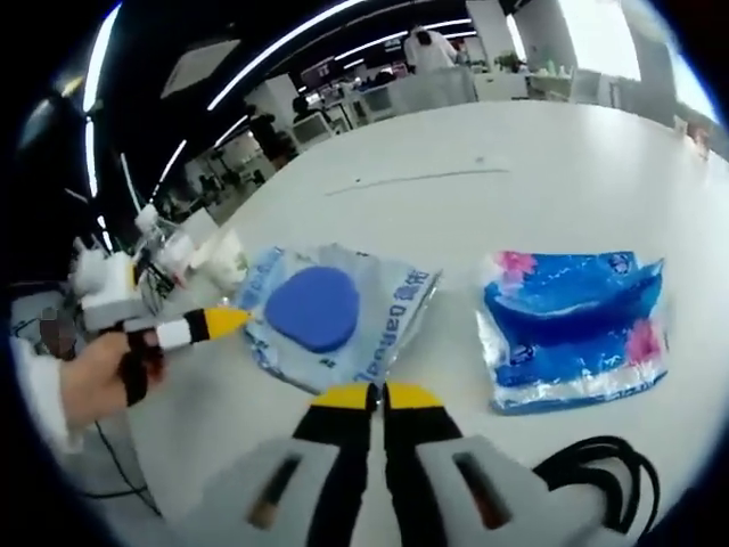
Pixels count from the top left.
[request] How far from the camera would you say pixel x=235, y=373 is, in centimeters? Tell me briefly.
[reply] Roughly 19.5 centimeters from the viewpoint.
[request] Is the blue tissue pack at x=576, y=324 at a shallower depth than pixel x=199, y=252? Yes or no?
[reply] yes
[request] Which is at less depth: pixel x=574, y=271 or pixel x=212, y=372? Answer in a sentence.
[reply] Pixel x=574, y=271 is nearer the lens.
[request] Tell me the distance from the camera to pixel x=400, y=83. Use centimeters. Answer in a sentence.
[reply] Pixel x=400, y=83 sits about 90.7 centimeters away.
